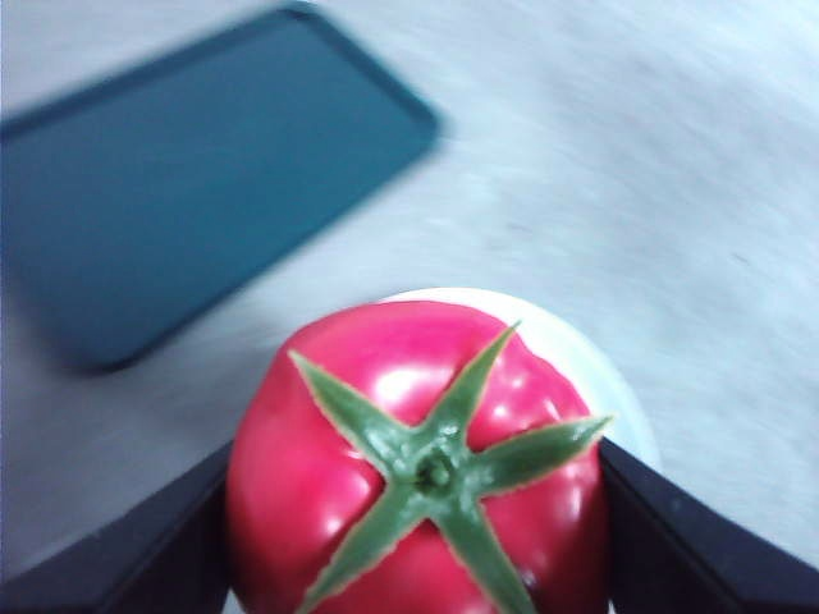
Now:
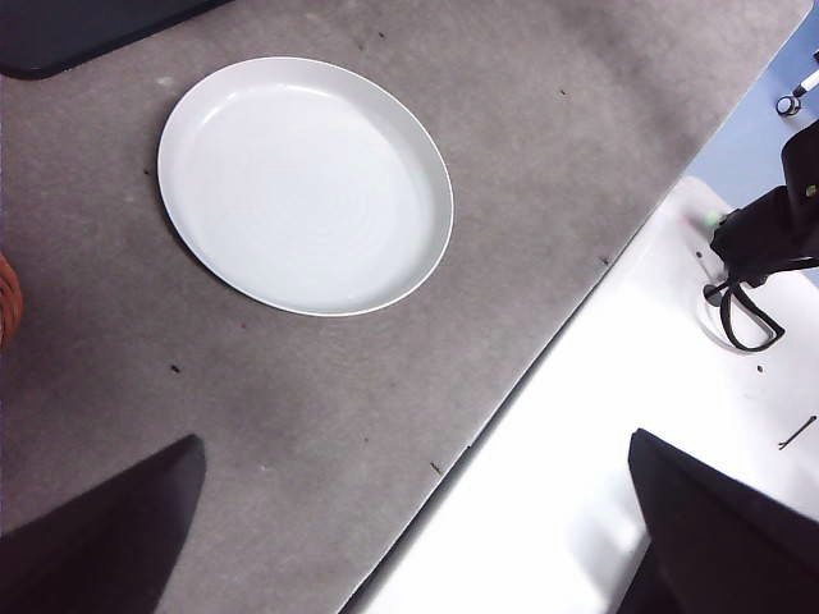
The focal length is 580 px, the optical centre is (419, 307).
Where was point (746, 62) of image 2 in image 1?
out of view
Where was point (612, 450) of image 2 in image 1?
out of view
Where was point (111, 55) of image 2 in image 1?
[204, 322]
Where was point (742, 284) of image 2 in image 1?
out of view
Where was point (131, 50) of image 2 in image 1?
[226, 310]
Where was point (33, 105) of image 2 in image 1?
[111, 413]
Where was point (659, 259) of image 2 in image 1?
out of view
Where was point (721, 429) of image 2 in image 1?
out of view
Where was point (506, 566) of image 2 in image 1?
out of view
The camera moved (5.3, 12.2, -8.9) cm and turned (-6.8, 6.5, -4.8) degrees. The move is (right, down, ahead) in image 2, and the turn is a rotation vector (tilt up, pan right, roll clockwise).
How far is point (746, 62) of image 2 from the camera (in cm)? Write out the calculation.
In image 1: out of view, so can't triangulate
Estimated depth ≈ 64.3 cm
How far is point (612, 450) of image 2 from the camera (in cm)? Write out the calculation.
In image 1: out of view, so can't triangulate
Estimated depth ≈ 39.8 cm
